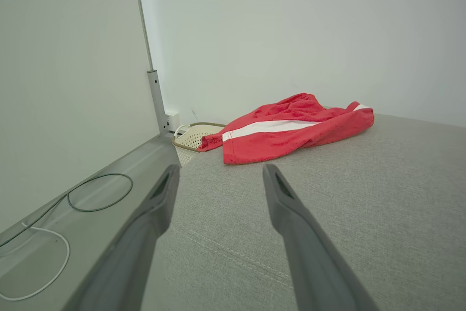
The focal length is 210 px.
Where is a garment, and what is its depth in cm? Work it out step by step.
Location: (290, 124)
Opposite edges: (198, 150), (363, 104)
Span in pixels = sqrt((363 - 198)**2 + (150 - 104)**2) = 171 px
True span ~ 32.5 cm
Distance from the camera = focal length * true span / span in pixels = 210 * 32.5 / 171 = 39.9 cm
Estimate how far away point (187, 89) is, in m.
0.952
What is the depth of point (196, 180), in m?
0.326
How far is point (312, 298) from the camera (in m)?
0.055
